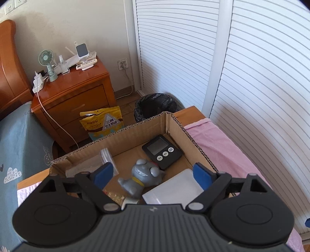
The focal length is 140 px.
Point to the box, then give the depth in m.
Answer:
[135,133], 0.273 m

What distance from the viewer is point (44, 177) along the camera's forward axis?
0.26 meters

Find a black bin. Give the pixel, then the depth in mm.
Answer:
(155, 106), 926 mm

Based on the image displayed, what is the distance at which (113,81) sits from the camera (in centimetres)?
117.4

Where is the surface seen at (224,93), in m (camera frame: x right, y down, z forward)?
(0.267, -0.138, 0.479)

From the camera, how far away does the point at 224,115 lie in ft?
1.74

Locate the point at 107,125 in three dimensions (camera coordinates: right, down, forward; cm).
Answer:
(-27.4, -3.0, 84.2)

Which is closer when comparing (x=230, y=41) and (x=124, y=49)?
(x=230, y=41)

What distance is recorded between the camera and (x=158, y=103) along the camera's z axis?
918mm

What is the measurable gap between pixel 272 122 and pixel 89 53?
106.6cm

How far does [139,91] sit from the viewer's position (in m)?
1.34

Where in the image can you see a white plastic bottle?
(174, 192)

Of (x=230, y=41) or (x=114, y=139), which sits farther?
(x=230, y=41)

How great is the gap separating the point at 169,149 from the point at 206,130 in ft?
0.38

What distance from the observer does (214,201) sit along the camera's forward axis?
6.4 cm

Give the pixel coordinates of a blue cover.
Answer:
(19,145)

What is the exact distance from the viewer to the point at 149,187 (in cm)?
23.2

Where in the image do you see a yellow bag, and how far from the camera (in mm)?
[102, 122], 817 mm

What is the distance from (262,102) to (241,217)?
0.44 metres

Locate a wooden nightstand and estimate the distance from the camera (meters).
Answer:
[73,97], 0.668 meters

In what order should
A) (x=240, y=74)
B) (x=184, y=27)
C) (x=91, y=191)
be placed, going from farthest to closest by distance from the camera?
(x=184, y=27) > (x=240, y=74) > (x=91, y=191)

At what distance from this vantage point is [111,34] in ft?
2.88

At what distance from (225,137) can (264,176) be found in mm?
331
